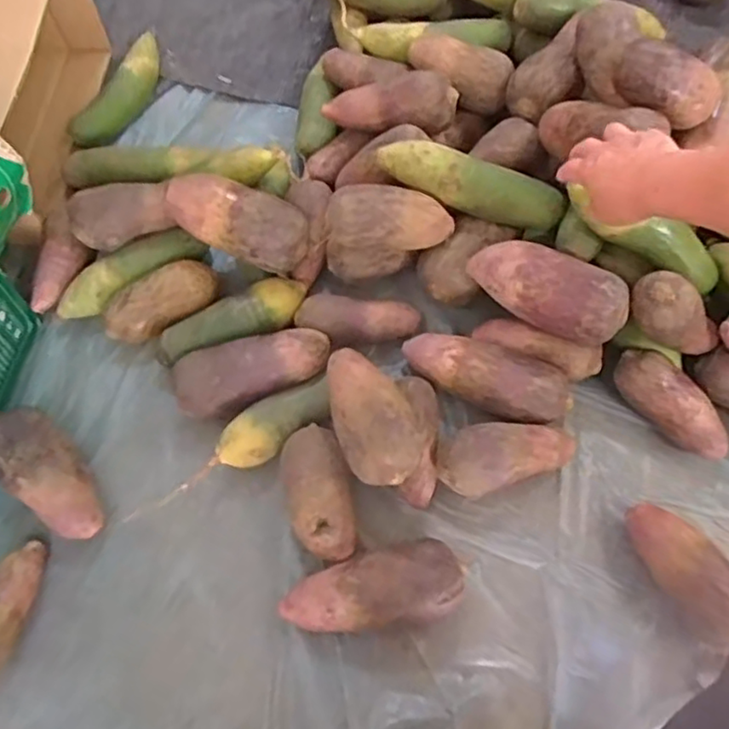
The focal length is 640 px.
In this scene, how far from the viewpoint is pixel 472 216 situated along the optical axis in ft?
2.40

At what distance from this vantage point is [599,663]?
0.62 meters

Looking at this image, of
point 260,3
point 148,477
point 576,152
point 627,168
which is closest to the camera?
point 627,168

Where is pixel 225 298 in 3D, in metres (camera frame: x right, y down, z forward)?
(-0.164, -0.078, 0.748)

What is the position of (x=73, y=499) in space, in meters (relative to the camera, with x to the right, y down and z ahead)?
(-0.296, 0.137, 0.647)

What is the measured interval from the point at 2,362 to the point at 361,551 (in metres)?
0.45

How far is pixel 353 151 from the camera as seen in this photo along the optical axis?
819 millimetres

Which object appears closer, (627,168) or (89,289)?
(627,168)

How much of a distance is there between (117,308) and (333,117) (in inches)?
13.87

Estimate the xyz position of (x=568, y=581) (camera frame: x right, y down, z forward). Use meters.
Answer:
(0.210, 0.224, 0.655)

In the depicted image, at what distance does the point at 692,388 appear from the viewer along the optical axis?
2.269ft

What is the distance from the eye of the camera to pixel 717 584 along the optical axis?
23.36 inches

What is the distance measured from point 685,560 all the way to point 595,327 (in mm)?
241

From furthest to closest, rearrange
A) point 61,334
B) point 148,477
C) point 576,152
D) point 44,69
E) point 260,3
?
point 260,3, point 44,69, point 61,334, point 148,477, point 576,152

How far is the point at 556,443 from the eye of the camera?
2.212 ft

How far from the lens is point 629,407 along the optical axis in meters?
0.74

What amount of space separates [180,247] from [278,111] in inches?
11.26

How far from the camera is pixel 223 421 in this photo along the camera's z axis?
2.352ft

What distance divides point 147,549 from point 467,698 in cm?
36.2

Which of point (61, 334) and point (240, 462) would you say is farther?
point (61, 334)

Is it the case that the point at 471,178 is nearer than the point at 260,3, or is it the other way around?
the point at 471,178

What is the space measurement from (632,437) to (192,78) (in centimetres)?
78.1

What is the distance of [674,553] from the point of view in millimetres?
614
